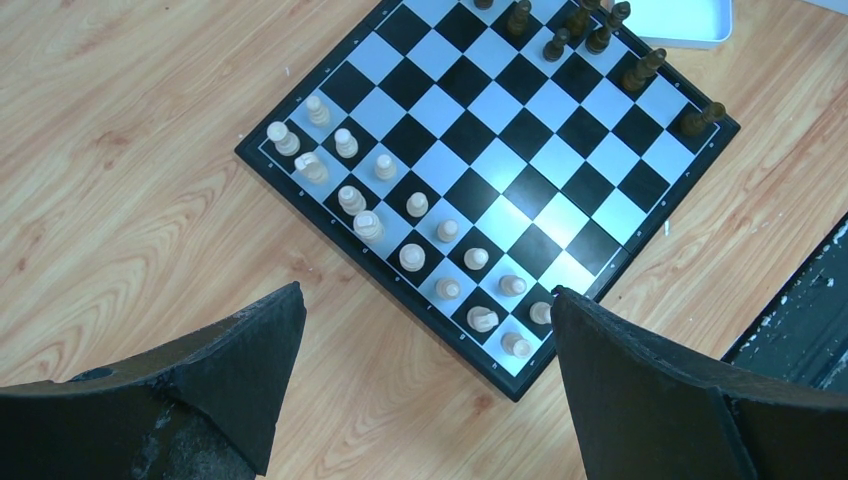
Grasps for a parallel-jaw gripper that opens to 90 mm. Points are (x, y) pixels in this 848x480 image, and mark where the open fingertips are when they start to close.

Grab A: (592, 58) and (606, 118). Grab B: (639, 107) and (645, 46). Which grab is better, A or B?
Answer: B

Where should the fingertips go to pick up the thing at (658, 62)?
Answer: [[618, 60], [651, 93]]

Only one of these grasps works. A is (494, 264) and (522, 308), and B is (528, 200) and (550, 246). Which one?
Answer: A

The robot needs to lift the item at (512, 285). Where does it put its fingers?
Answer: [[490, 284], [532, 287]]

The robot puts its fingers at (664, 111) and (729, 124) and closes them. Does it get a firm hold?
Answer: Yes

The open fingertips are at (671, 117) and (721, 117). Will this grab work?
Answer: Yes

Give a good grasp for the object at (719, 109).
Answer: [[684, 103], [707, 141]]

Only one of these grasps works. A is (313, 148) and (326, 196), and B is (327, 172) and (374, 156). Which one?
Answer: A

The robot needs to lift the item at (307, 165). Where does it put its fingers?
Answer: [[285, 167], [346, 177]]

